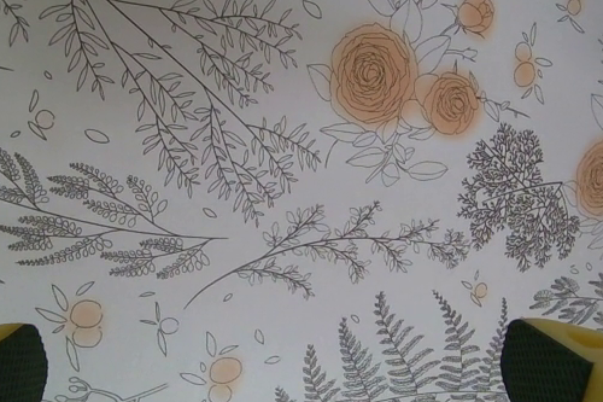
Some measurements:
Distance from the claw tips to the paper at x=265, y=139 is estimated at 9.4 centimetres.
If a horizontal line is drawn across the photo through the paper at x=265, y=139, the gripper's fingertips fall below it.
